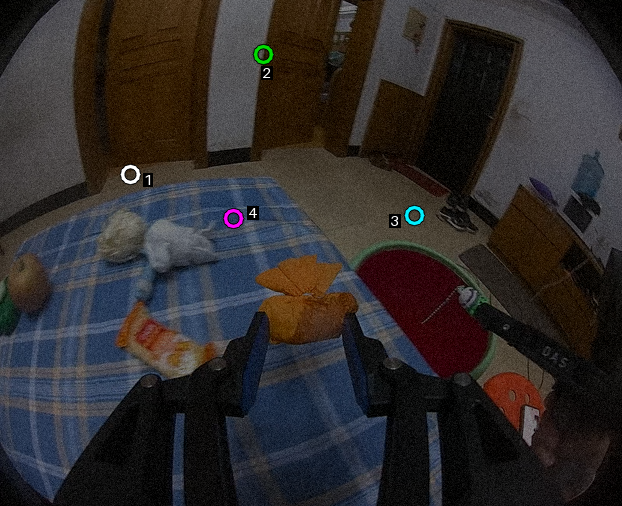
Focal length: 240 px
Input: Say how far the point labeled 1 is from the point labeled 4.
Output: approximately 183 cm
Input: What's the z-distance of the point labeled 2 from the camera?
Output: approximately 120 cm
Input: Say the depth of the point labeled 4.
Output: approximately 31 cm
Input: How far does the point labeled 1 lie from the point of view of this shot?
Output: approximately 143 cm
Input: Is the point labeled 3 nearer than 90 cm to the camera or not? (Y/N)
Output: N
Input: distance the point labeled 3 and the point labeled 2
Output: approximately 160 cm
